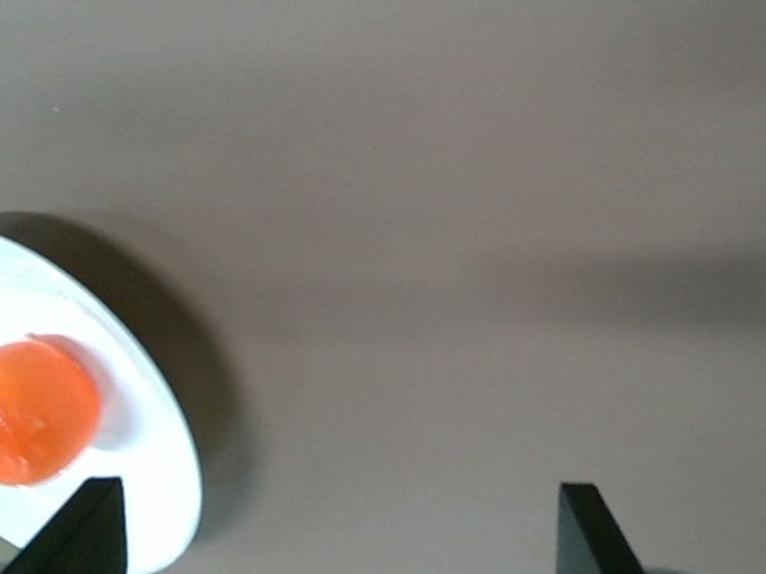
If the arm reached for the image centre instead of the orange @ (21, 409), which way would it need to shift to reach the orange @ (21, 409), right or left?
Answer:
left
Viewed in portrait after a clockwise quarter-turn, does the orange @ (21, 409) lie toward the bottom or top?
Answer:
top
